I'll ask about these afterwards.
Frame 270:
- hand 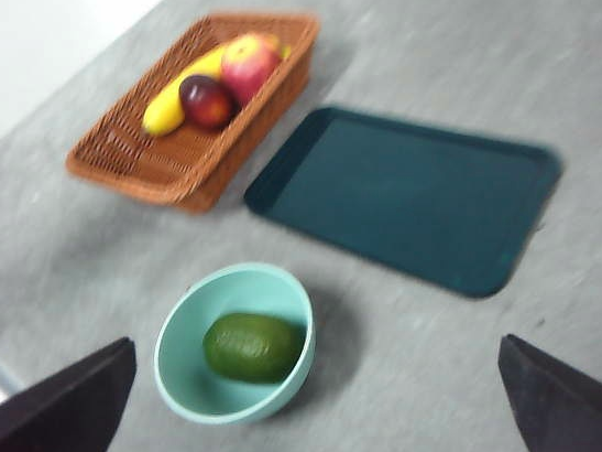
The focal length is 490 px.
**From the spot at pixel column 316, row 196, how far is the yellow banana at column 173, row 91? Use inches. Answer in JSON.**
{"result_in": 9.1}

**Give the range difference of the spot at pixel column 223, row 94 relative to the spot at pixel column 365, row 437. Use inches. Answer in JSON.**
{"result_in": 8.5}

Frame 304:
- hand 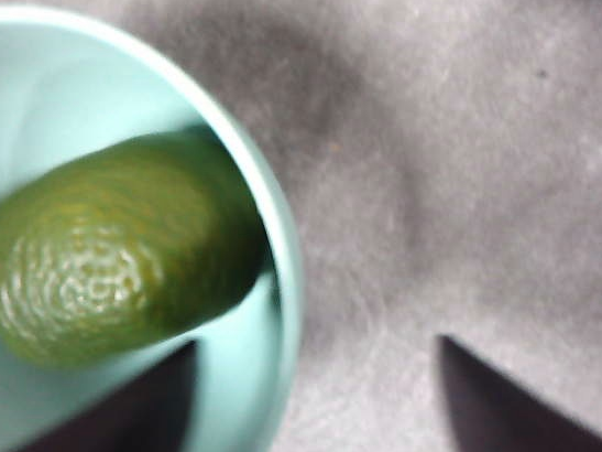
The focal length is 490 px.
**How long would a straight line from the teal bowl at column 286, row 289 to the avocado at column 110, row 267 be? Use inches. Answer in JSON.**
{"result_in": 1.4}

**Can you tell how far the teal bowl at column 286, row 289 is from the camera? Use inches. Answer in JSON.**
{"result_in": 3.6}

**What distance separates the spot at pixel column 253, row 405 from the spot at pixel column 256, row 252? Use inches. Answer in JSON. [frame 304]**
{"result_in": 1.6}

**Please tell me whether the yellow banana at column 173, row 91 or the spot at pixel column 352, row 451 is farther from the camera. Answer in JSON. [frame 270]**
{"result": "yellow banana at column 173, row 91"}

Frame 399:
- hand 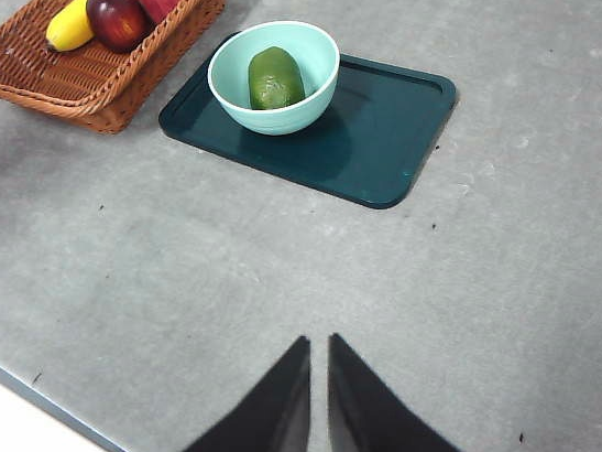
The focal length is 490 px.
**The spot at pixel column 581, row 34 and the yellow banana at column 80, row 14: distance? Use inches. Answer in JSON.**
{"result_in": 21.0}

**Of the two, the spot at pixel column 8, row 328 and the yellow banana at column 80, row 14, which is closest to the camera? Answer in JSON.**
{"result": "spot at pixel column 8, row 328"}

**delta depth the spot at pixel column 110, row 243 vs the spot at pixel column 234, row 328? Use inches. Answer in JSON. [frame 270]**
{"result_in": 6.9}

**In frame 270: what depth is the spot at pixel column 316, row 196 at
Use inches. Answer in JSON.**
{"result_in": 19.0}

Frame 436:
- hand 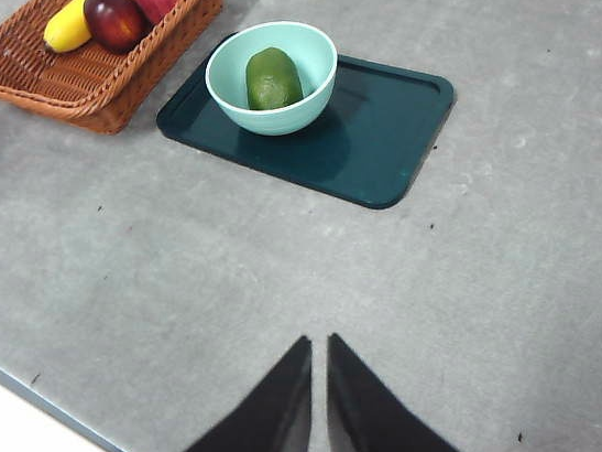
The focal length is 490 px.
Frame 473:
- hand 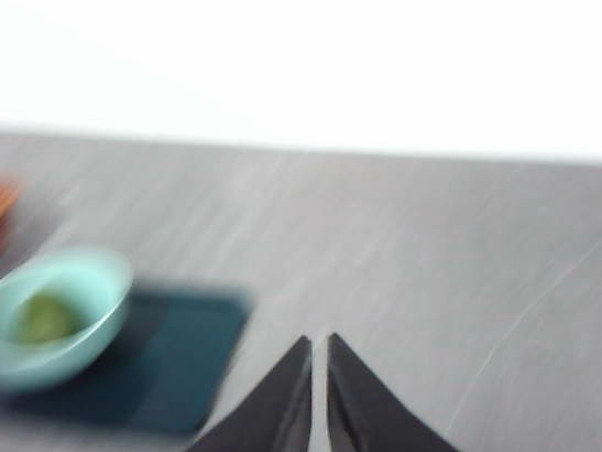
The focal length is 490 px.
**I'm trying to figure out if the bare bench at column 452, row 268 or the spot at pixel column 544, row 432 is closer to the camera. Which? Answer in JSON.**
{"result": "spot at pixel column 544, row 432"}

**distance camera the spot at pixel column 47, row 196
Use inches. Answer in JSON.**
{"result_in": 26.7}

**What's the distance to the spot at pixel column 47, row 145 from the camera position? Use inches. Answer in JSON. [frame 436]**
{"result_in": 20.6}

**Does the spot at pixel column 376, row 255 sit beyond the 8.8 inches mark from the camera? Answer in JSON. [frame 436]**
{"result": true}

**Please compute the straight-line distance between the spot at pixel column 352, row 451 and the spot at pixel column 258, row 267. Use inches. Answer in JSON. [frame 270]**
{"result_in": 5.7}

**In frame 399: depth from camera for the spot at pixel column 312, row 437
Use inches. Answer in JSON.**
{"result_in": 12.9}

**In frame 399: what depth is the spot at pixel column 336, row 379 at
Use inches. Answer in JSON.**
{"result_in": 3.9}

